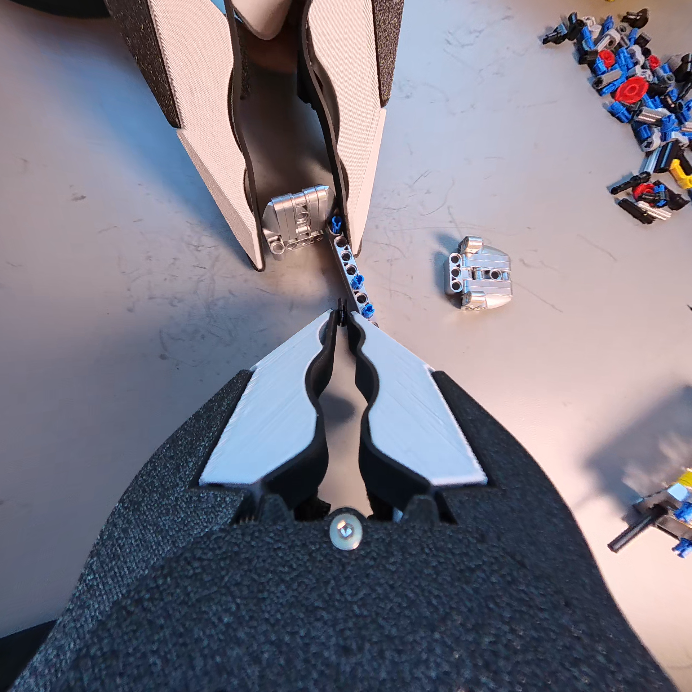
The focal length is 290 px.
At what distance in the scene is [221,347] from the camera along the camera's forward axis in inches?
6.12

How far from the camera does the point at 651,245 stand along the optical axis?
0.625 ft

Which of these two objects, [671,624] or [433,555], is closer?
[433,555]

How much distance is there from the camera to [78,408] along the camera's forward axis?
14.4 centimetres

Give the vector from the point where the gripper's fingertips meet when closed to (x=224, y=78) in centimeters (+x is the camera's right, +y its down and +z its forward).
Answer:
(-4.5, -8.5, -4.5)

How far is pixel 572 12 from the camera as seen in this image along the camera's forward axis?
0.690 ft

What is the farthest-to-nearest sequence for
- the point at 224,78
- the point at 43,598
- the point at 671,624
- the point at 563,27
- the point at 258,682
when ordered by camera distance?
1. the point at 563,27
2. the point at 671,624
3. the point at 43,598
4. the point at 224,78
5. the point at 258,682

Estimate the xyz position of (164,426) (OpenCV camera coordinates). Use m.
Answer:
(-0.092, 0.041, 0.147)

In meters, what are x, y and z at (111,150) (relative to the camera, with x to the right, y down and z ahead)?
(-0.132, -0.110, 0.163)

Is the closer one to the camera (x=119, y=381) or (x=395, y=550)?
(x=395, y=550)

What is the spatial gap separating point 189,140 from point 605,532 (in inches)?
11.12

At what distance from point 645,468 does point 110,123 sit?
14.45 inches

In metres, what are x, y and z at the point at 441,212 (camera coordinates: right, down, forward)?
(0.059, -0.082, 0.179)

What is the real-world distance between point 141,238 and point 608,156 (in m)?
0.301

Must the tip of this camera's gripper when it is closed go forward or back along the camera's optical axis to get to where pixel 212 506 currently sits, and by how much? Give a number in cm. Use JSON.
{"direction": "back", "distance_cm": 9.4}

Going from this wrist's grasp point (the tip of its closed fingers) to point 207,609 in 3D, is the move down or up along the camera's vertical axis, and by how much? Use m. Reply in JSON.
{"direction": "down", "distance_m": 0.053}

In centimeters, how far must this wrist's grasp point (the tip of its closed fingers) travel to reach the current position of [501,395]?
10.0

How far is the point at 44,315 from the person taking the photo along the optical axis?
0.487 ft

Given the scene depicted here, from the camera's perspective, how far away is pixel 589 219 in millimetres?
189

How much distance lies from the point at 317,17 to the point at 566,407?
218mm

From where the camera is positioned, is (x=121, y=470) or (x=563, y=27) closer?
(x=121, y=470)

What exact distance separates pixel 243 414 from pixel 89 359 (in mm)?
123

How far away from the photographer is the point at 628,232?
0.190m

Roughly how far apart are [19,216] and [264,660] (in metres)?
0.227

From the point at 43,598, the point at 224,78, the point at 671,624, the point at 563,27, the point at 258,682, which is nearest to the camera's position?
the point at 258,682

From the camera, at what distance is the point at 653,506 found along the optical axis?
0.151 meters

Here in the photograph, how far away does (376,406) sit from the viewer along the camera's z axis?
8.3cm
